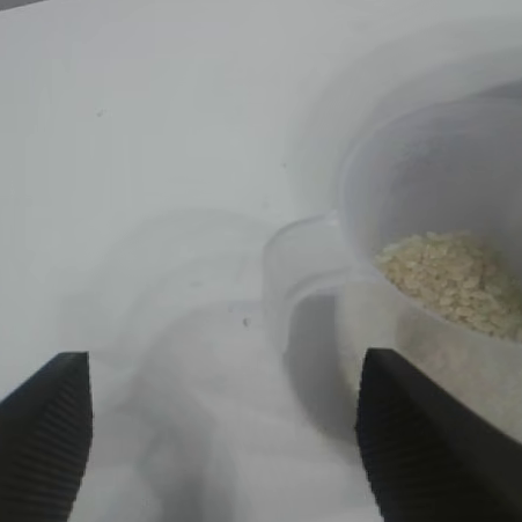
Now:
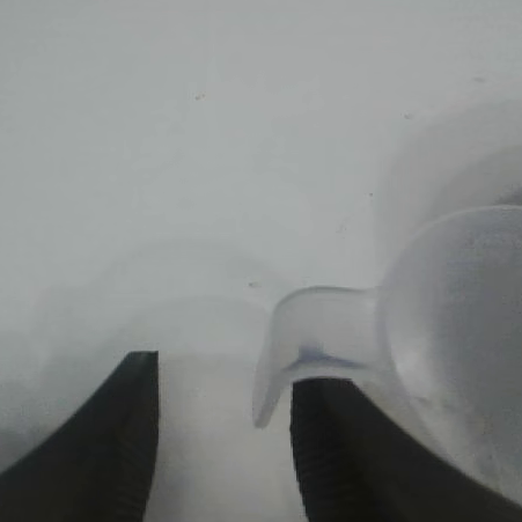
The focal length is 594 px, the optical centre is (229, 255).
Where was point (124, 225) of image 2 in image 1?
[58, 273]
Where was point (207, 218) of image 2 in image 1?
[137, 244]
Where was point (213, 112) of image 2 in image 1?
[117, 138]
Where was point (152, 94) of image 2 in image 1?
[52, 135]
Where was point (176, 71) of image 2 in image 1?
[70, 105]
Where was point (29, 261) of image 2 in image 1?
out of view
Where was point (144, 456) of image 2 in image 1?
on the gripper
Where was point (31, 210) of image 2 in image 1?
out of view
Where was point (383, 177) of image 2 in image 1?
[291, 158]
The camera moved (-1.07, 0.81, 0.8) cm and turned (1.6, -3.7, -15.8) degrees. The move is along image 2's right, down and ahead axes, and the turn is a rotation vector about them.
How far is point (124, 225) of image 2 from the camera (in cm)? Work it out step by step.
In image 1: (58, 273)
Lens distortion: small
With the camera's turn undone = (58, 273) rotated by (-1.6, 3.7, 15.8) degrees = (98, 248)
Shift in x = 98 - 124 = -26 px
Pixels from centre = 98 - 229 = -131 px
Depth = (focal length * move right - pixels from centre * move ahead) / shift = (594 * (-1.07) - (-131) * 0.8) / (-26) = (-635.58 - (-104.8)) / (-26) = -530.78 / (-26) = 20.4 cm
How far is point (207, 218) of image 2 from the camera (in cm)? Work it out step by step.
In image 1: (137, 244)
Lens distortion: small
With the camera's turn undone = (137, 244) rotated by (-1.6, 3.7, 15.8) degrees = (180, 241)
Shift in x = 180 - 207 = -27 px
Pixels from centre = 180 - 229 = -49 px
Depth = (focal length * move right - pixels from centre * move ahead) / shift = (594 * (-1.07) - (-49) * 0.8) / (-27) = (-635.58 - (-39.2)) / (-27) = -596.38 / (-27) = 22.1 cm
